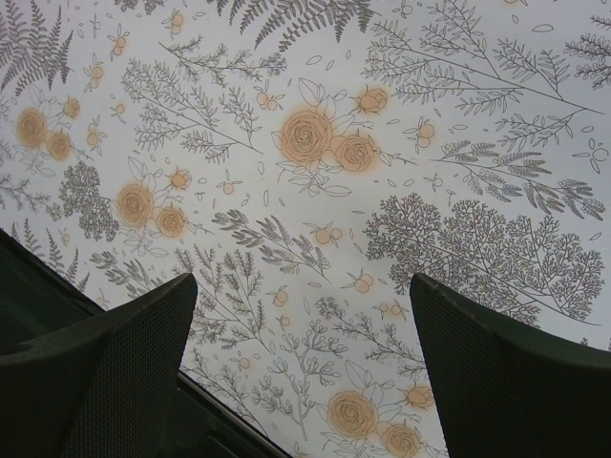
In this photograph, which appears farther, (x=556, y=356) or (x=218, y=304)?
(x=218, y=304)

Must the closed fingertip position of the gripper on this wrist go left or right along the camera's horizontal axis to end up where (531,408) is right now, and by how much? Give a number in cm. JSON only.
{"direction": "right", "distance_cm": 4.4}

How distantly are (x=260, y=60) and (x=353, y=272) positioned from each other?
182 millimetres

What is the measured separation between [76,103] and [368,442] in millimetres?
397

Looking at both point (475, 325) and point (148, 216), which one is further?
point (148, 216)

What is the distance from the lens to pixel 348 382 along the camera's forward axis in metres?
0.29

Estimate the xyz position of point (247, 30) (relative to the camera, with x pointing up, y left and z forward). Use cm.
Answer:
(16.2, 4.6, 29.7)

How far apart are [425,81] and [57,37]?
1.129 ft

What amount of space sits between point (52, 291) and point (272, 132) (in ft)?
0.93

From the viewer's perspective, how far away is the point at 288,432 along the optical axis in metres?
0.31

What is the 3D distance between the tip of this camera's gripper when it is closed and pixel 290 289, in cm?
15.5

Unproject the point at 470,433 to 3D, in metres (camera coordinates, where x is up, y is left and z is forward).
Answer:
(-0.052, -0.042, 0.095)

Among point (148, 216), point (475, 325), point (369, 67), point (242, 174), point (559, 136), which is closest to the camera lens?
point (475, 325)

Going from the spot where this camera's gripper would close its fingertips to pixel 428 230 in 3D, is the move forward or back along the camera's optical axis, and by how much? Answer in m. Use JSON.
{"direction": "forward", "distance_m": 0.118}

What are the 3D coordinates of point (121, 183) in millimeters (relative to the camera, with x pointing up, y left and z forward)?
(46, 170, 344)

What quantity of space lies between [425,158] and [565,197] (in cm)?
9.2

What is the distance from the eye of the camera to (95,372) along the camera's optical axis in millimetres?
79

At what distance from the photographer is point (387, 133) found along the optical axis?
10.65 inches

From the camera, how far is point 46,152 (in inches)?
14.54

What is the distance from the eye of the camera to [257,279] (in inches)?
12.20

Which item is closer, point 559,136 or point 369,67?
point 559,136

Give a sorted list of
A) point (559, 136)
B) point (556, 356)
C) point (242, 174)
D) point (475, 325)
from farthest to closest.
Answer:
point (242, 174) > point (559, 136) > point (475, 325) > point (556, 356)

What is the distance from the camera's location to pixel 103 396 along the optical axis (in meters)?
0.08

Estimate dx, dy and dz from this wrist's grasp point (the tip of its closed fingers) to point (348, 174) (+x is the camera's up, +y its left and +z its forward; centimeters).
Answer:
(6.3, -3.4, 13.2)

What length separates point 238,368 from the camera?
1.056 feet

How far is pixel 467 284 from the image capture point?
26.2 centimetres

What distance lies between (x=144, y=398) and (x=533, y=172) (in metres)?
0.26
